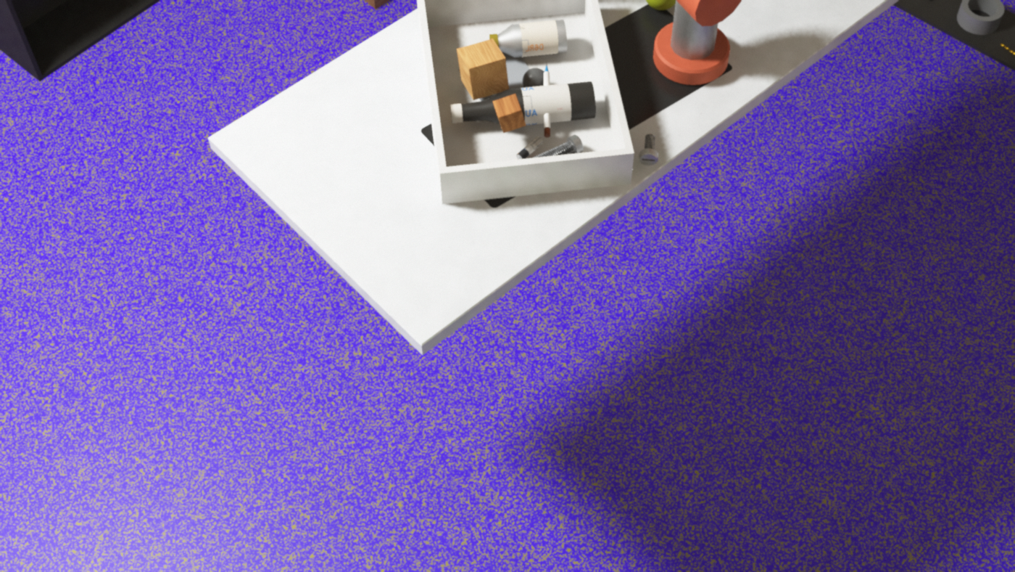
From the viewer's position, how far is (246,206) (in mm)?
3190

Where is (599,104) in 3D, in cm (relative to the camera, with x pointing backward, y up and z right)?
(-221.9, 29.9, 15.3)

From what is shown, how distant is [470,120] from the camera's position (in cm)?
216.6

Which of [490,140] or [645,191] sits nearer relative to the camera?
[490,140]

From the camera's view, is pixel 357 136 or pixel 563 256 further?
pixel 563 256

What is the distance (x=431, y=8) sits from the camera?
2291 millimetres

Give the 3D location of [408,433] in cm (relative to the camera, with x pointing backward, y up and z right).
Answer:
(-283.5, -31.1, -20.9)

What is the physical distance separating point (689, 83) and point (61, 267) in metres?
1.605

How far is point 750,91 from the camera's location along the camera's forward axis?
2237 mm

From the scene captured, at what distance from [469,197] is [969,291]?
1448mm

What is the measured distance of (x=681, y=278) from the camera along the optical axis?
3.058m

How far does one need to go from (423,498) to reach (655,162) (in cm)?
96.6

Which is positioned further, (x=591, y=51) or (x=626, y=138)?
(x=591, y=51)

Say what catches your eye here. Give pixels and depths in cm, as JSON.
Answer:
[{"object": "bolt", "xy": [649, 152], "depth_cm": 212.3}, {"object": "bottle", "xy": [536, 104], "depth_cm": 214.9}]

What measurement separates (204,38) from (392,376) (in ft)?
3.829

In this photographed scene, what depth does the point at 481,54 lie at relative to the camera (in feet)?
7.051

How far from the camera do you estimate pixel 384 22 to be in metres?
3.539

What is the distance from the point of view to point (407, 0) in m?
3.587
